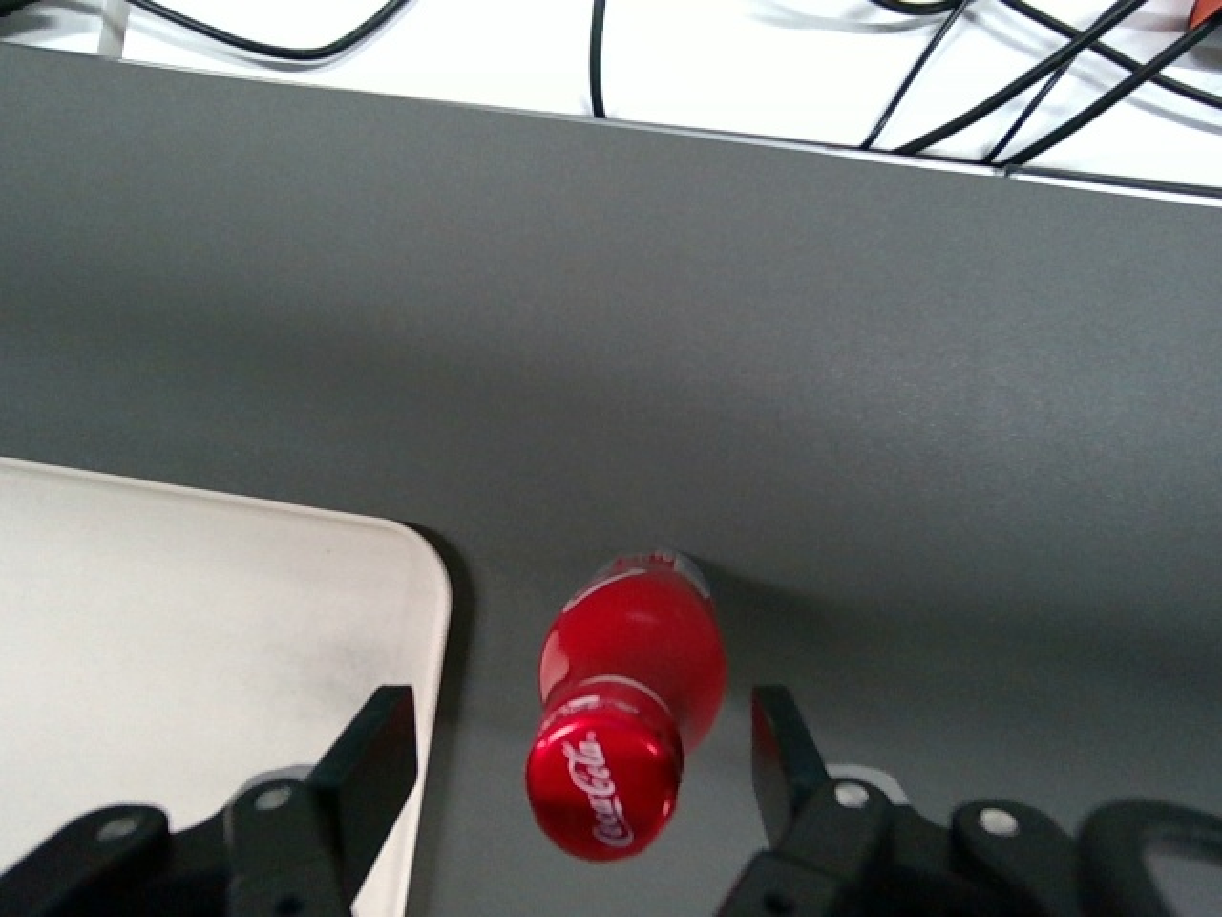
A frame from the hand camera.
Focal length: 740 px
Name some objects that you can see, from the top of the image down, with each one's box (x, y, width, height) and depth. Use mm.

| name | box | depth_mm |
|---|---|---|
| white plastic tray | [0, 458, 451, 459] | 321 |
| red Coca-Cola bottle | [525, 552, 201, 308] | 157 |

